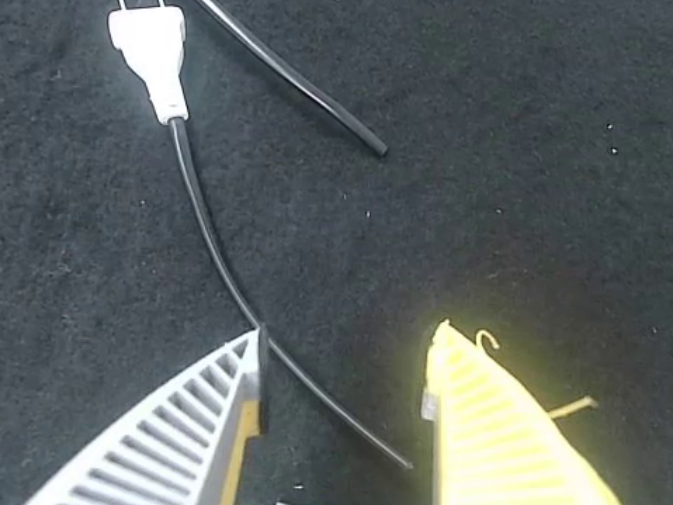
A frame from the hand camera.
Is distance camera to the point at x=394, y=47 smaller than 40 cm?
Yes.
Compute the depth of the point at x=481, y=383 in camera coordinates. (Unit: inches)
4.4 in.
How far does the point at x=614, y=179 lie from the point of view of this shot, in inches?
8.8 in.
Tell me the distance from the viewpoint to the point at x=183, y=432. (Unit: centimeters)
10.0 cm.
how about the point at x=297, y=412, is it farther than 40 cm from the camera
No.
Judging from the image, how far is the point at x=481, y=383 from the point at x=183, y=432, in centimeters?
5.1 cm.
